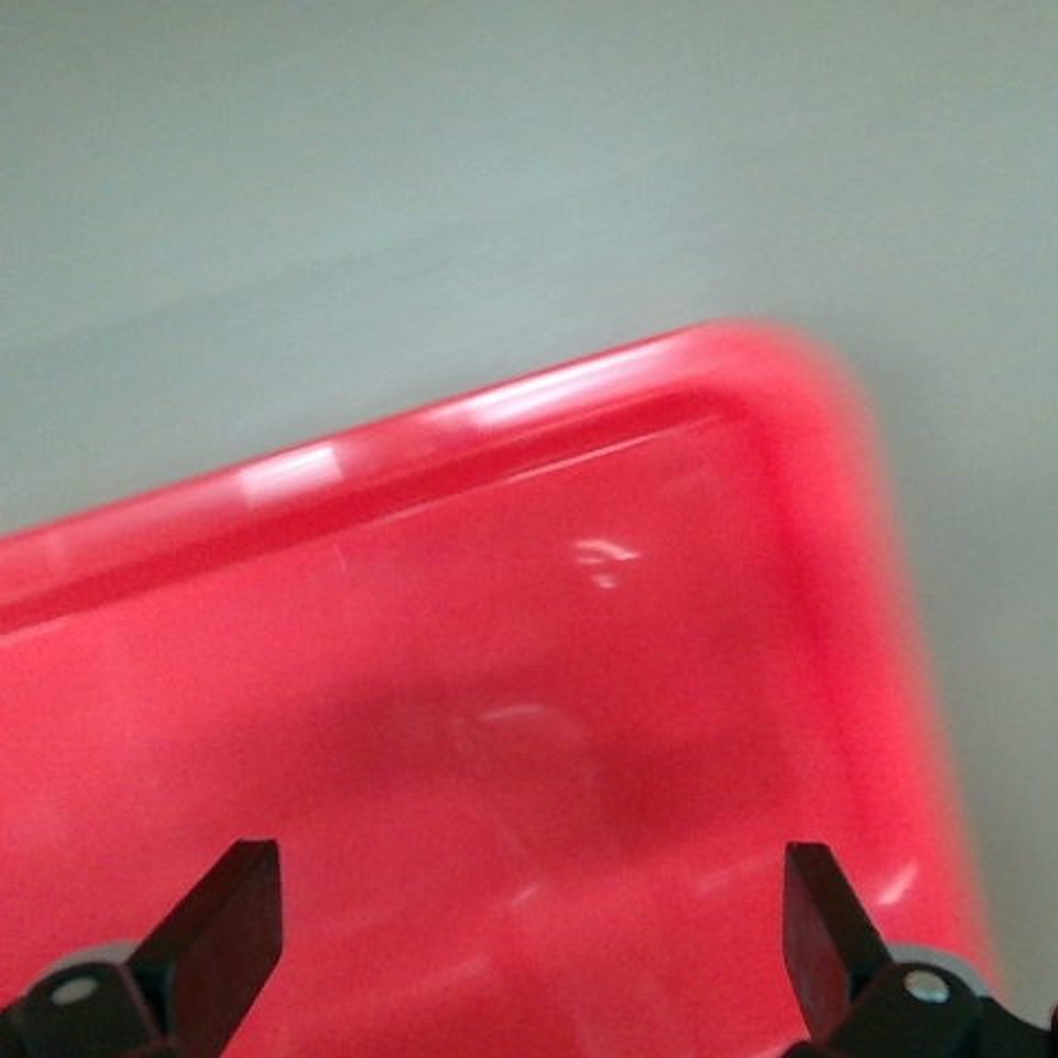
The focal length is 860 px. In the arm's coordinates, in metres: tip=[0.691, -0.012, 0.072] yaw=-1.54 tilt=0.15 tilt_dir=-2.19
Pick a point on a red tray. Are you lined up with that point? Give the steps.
Red tray: pixel (534, 649)
Going straight down, the gripper lands at: (518, 712)
Gap right in the image: about 0.006 m
Gap up in the image: about 0.019 m
Image right, in the arm's axes = (cos(yaw), sin(yaw)) = (cos(-1.54), sin(-1.54)) = (0.031, -1.000)
Image up, in the arm's axes = (-sin(yaw), cos(yaw)) = (1.000, 0.031)
Move = gap right * image right + gap up * image up = 0.006 * (0.031, -1.000) + 0.019 * (1.000, 0.031) = (0.019, -0.005) m
Goal = tip + move = (0.691, -0.012) + (0.019, -0.005) = (0.710, -0.017) m
Distance to move = sqrt(0.019^2 + (-0.005)^2) = 0.01965 m
Lined up (within 0.02 m)? 0.01965 < 0.02, so yes
